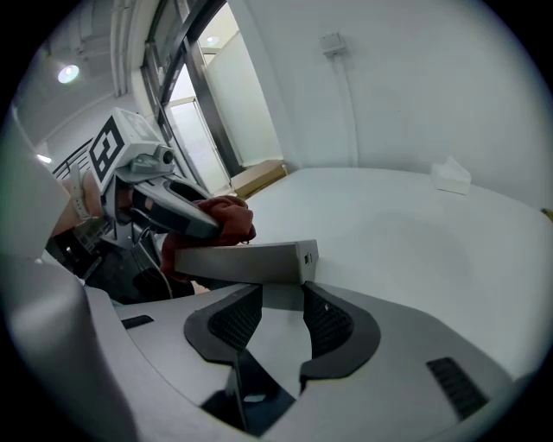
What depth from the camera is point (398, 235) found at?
18.4 cm

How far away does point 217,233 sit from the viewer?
13.3 centimetres

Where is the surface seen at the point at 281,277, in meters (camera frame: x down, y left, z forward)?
(0.045, 0.000, 0.095)

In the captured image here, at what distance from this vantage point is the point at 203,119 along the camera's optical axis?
2025 millimetres

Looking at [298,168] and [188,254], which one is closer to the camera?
[188,254]

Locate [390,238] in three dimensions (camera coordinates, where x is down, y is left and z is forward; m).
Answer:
(0.033, -0.187, 0.187)

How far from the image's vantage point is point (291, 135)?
56.6 centimetres

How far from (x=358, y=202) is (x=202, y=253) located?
1.096 ft

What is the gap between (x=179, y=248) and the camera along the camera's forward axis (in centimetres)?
12.0

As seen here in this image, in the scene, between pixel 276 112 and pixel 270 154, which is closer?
pixel 276 112

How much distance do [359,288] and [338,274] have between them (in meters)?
0.037

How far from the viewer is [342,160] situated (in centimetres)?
52.4

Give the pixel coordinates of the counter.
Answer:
(415,243)

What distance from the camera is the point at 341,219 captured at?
27.0 cm

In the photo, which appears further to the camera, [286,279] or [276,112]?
[276,112]

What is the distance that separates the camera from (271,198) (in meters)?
0.466

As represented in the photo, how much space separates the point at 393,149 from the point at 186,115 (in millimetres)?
3300

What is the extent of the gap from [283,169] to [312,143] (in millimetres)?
184
